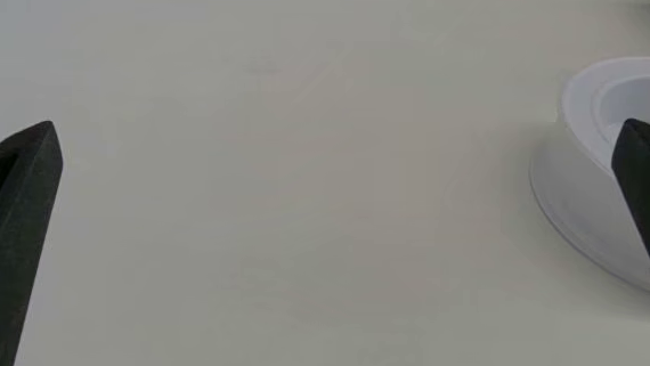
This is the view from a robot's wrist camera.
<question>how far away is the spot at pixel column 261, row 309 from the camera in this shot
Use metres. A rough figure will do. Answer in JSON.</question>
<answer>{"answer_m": 0.22}</answer>
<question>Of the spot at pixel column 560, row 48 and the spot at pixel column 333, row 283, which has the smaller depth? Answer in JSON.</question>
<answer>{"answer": "spot at pixel column 333, row 283"}</answer>
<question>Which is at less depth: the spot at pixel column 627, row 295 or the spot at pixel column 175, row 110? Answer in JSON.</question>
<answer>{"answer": "spot at pixel column 627, row 295"}</answer>
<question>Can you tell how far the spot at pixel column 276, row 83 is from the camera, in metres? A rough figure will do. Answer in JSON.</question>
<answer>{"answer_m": 0.32}</answer>
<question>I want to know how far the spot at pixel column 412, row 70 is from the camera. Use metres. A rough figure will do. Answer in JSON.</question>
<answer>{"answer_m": 0.34}</answer>
